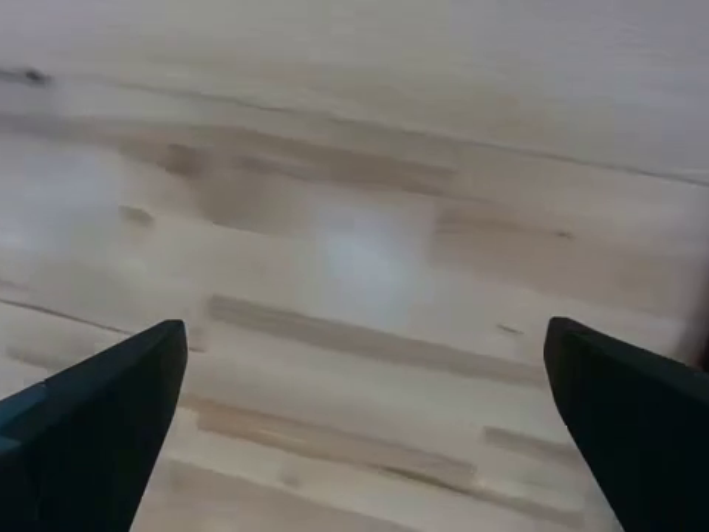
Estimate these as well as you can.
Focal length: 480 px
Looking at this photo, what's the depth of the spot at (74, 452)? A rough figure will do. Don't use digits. six centimetres
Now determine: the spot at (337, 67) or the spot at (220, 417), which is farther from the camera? the spot at (220, 417)
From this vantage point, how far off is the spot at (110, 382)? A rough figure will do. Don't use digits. seven centimetres
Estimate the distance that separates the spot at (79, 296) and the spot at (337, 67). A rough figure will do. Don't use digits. twenty-three centimetres
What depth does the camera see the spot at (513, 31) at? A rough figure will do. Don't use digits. twenty-four centimetres
